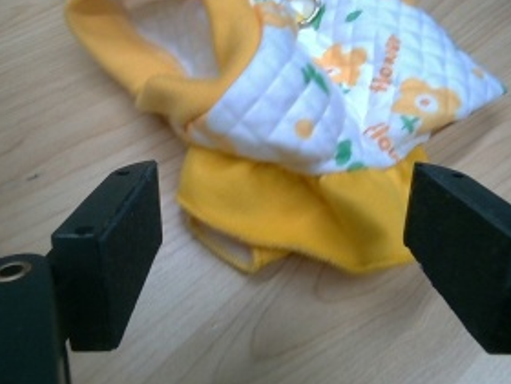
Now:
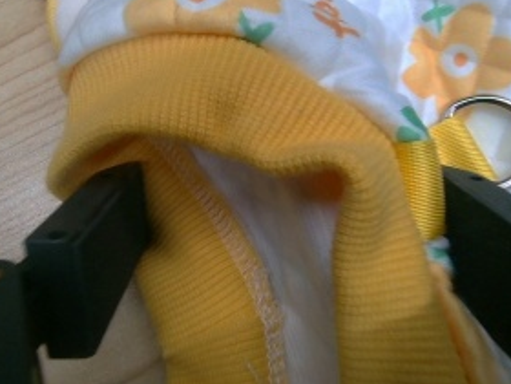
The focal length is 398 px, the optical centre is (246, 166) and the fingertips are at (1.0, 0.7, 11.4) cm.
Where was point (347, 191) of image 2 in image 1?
out of view
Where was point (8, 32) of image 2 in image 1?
[45, 6]
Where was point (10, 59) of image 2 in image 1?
[46, 16]
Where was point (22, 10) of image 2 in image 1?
out of view
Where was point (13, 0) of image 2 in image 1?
out of view
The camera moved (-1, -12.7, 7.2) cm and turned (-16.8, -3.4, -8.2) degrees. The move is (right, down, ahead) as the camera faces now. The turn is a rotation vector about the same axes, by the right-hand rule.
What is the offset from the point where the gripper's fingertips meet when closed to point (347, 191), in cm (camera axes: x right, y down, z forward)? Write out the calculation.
Same point in image 1: out of view, so can't triangulate
Depth by eye: about 5.8 cm
Right of the camera = (x - centre x) * depth / focal length = (347 - 246) * 5.8 / 398 = 1.5 cm
Down from the camera = (y - centre y) * depth / focal length = (191 - 166) * 5.8 / 398 = 0.4 cm
From the fingertips = (right, down, depth) - fingertips = (1.5, 0.4, 5.8) - (1.0, 0.7, 11.4) = (0.5, -0.3, -5.6) cm
Between the fingers? no
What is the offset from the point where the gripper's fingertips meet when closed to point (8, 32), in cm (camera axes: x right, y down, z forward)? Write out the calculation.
Same point in image 1: (45, 6)
Lens distortion: small
Without the rotation = (45, 6) rotated by (16.8, 3.4, 8.2) degrees = (76, -177)
Disparity in y = -177 - 32 = -209 px
Pixels from centre = -177 - 166 = -343 px
Depth = (focal length * move down - pixels from centre * move ahead) / disparity = (398 * (-12.7) - (-343) * 7.2) / (-209) = (-5054.6 - (-2469.6)) / (-209) = -2585 / (-209) = 12.4 cm
Right of the camera: about -7.6 cm
Down from the camera: about -4.2 cm
From the fingertips = (right, down, depth) - fingertips = (-7.6, -4.2, 12.4) - (1.0, 0.7, 11.4) = (-8.6, -4.9, 1.0) cm
Between the fingers? no
